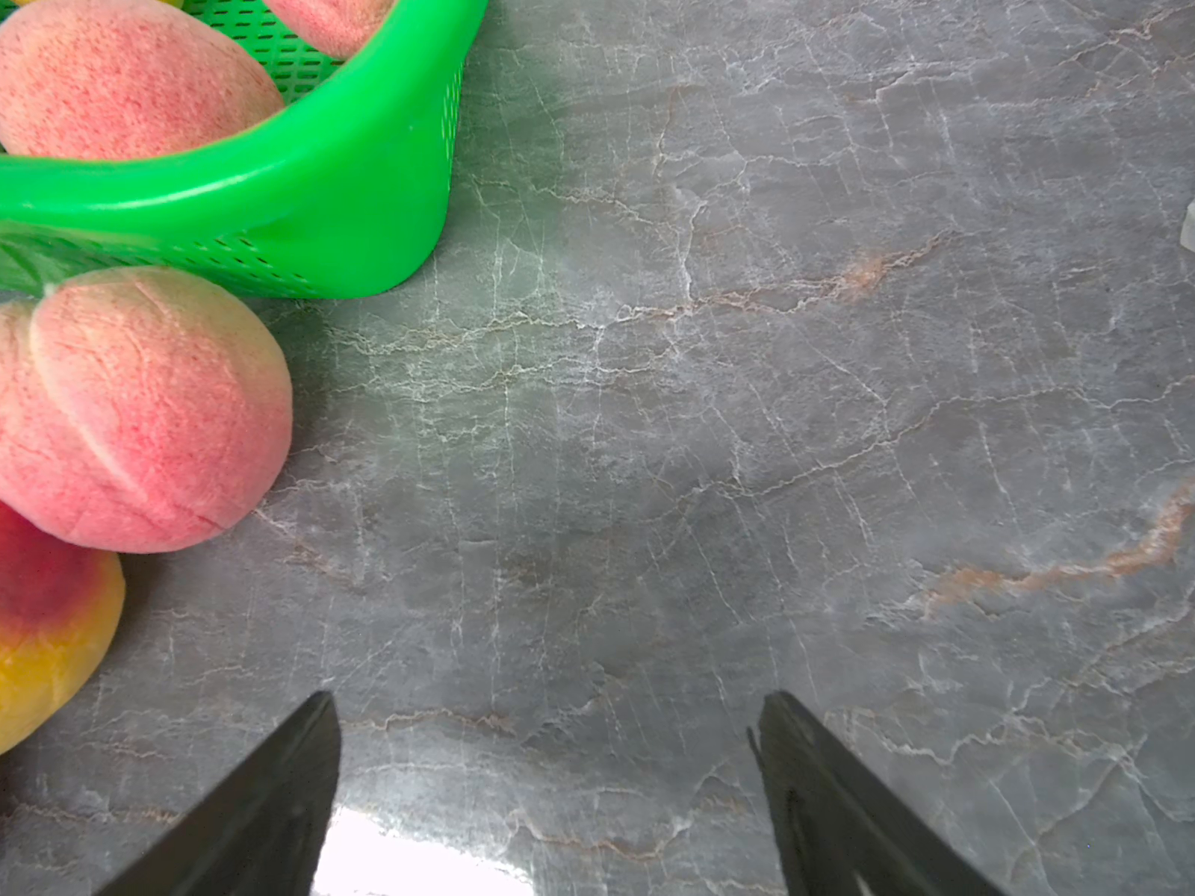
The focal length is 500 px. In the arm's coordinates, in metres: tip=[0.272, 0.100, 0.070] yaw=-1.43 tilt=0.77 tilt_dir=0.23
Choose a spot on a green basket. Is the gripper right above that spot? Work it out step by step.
Green basket: pixel (226, 203)
Going straight down, the gripper lands at: (560, 679)
Error right in the image ≈ -0.057 m
Error up in the image ≈ 0.085 m
Image right, in the arm's axes = (cos(yaw), sin(yaw)) = (cos(-1.43), sin(-1.43)) = (0.140, -0.990)
Image up, in the arm's axes = (-sin(yaw), cos(yaw)) = (0.990, 0.140)
Move = error right × image right + error up × image up = -0.057 × (0.140, -0.990) + 0.085 × (0.990, 0.140) = (0.076, 0.068) m
Target = tip + move = (0.272, 0.100) + (0.076, 0.068) = (0.348, 0.168) m
Length of the move = √(0.076² + 0.068²) = 0.102 m
Lined up (within 0.02 m)? 0.102 ≥ 0.02, so no
